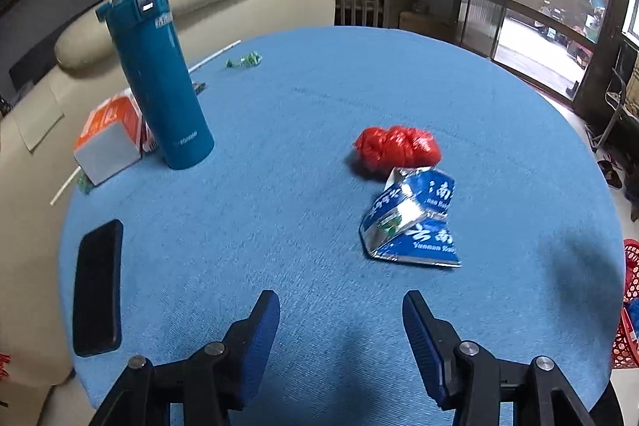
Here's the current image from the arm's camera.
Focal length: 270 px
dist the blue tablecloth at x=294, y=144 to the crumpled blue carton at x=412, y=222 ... 16.8 centimetres
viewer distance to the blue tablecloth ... 30.0 centimetres
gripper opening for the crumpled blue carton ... 7.3 centimetres
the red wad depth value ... 23.4 centimetres
